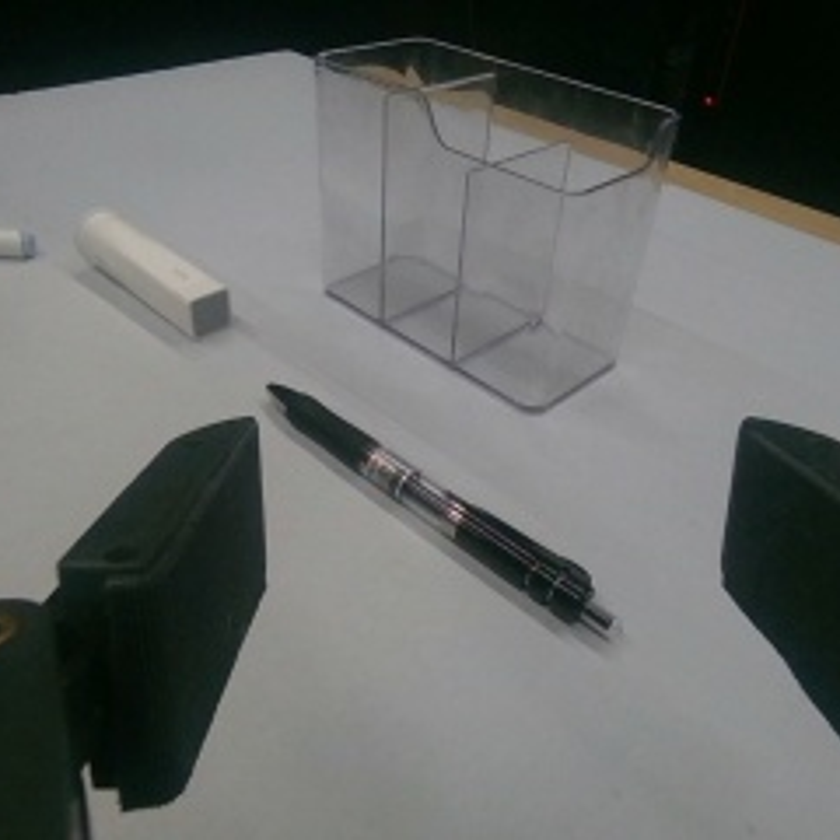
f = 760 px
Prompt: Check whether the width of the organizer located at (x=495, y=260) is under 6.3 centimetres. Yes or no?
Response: No

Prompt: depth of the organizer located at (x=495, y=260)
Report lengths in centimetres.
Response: Looks like 26.2 centimetres.

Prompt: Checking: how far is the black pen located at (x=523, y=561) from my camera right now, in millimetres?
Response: Roughly 215 millimetres from the viewpoint.

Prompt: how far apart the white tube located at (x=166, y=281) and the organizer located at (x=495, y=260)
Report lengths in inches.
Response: Looks like 5.4 inches.

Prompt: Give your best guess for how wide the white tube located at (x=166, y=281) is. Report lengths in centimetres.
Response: Approximately 2.4 centimetres.

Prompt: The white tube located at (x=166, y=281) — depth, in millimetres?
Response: That's 308 millimetres.

